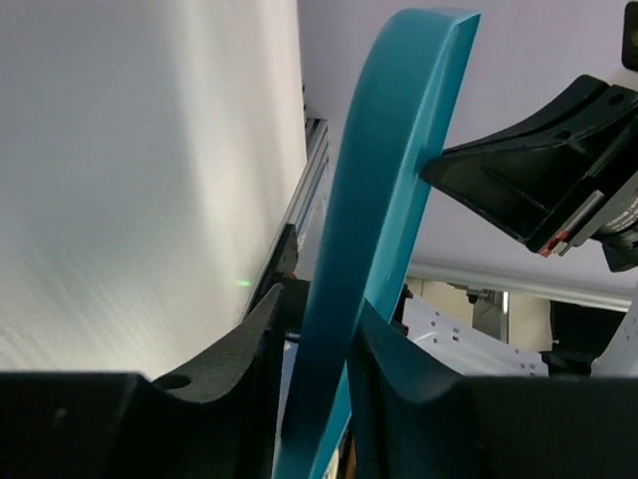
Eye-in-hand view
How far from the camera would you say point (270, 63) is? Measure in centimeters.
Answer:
41.6 centimeters.
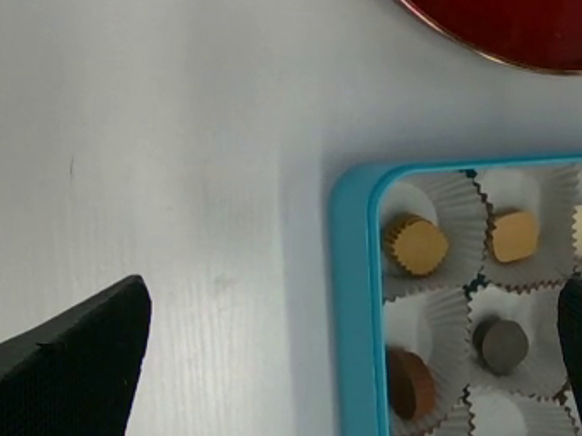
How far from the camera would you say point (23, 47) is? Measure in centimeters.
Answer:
29.6 centimeters.
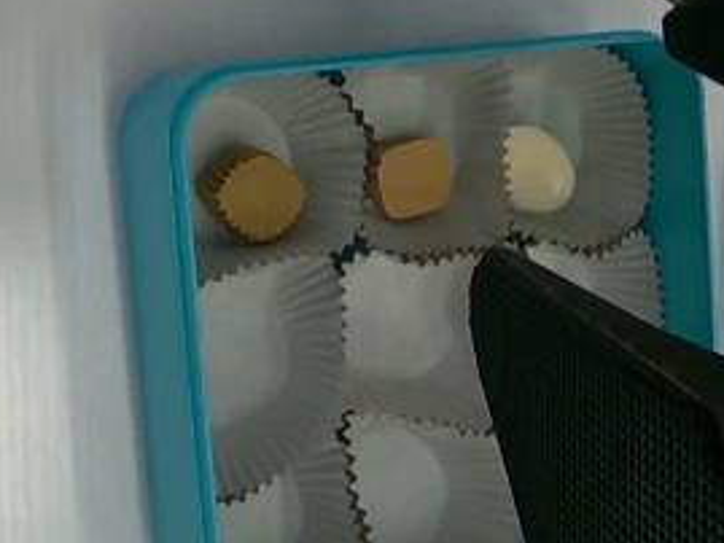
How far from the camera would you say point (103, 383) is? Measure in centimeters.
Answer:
34.0 centimeters.
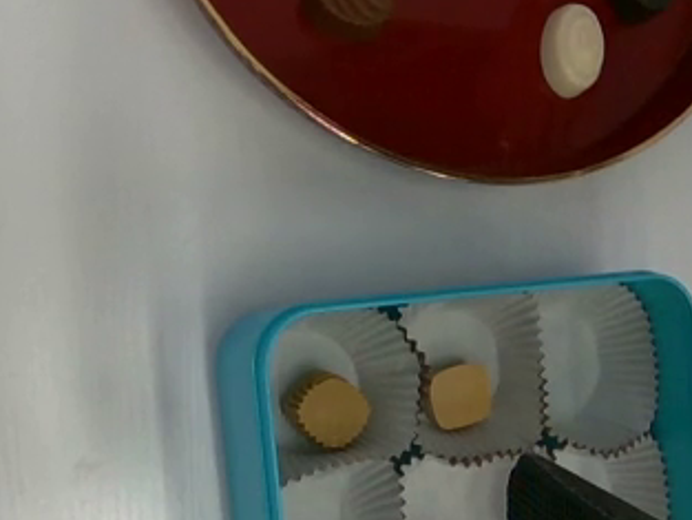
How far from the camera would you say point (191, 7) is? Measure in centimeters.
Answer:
34.7 centimeters.
